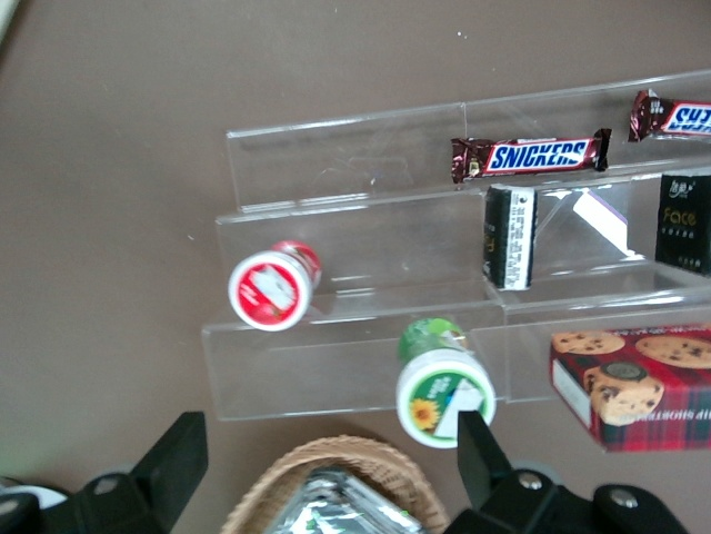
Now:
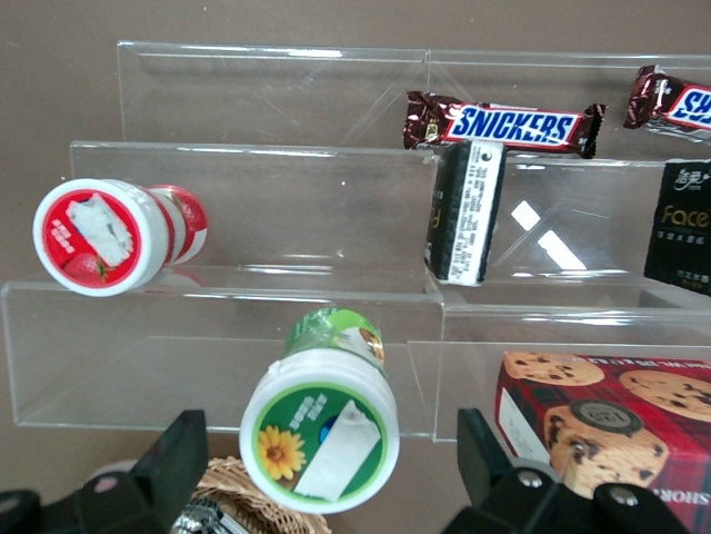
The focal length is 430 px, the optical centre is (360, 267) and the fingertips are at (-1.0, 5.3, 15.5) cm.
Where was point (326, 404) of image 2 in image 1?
[449, 382]
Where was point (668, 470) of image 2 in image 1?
[664, 399]
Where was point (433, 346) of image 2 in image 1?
[500, 335]
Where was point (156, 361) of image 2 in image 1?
[306, 367]
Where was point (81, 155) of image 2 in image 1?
[225, 228]
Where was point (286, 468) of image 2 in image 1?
[427, 423]
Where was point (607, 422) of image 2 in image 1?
[624, 375]
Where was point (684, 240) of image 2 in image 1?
[680, 235]
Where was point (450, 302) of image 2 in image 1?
[508, 303]
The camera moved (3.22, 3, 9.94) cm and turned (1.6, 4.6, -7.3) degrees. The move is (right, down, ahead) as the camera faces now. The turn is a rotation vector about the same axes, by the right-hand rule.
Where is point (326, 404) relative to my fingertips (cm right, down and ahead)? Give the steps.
Same point in image 1: (449, 382)
Lens distortion: small
Corrected for the turn = (449, 382) rotated by (-1.6, -4.6, 7.3) degrees = (398, 402)
Shift in x = 398 - 326 = 72 px
Pixels from centre = 398 - 360 = 38 px
Depth = (focal length * move right - pixels from centre * move ahead) / shift = (430 * 3.22 - 38 * 9.94) / 72 = (1384.6 - 377.72) / 72 = 1006.88 / 72 = 14.0 cm
Right of the camera = (x - centre x) * depth / focal length = (326 - 360) * 14.0 / 430 = -1.1 cm
Down from the camera = (y - centre y) * depth / focal length = (404 - 267) * 14.0 / 430 = 4.5 cm
From the fingertips = (right, down, depth) - fingertips = (-1.1, 4.5, 14.0) - (-1.0, 5.3, 15.5) = (-0.1, -0.8, -1.5) cm
Between the fingers? maybe
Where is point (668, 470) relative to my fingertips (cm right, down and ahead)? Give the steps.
Same point in image 1: (664, 399)
Lens distortion: small
Corrected for the turn = (664, 399) rotated by (-1.6, -4.6, 7.3) degrees = (599, 439)
Shift in x = 599 - 668 = -69 px
Pixels from centre = 599 - 360 = 239 px
Depth = (focal length * move right - pixels from centre * move ahead) / shift = (430 * 3.22 - 239 * 9.94) / (-69) = (1384.6 - 2375.66) / (-69) = -991.06 / (-69) = 14.4 cm
Right of the camera = (x - centre x) * depth / focal length = (668 - 360) * 14.4 / 430 = 10.3 cm
Down from the camera = (y - centre y) * depth / focal length = (470 - 267) * 14.4 / 430 = 6.8 cm
From the fingertips = (right, down, depth) - fingertips = (10.3, 6.8, 14.4) - (-1.0, 5.3, 15.5) = (11.3, 1.5, -1.1) cm
Between the fingers? no
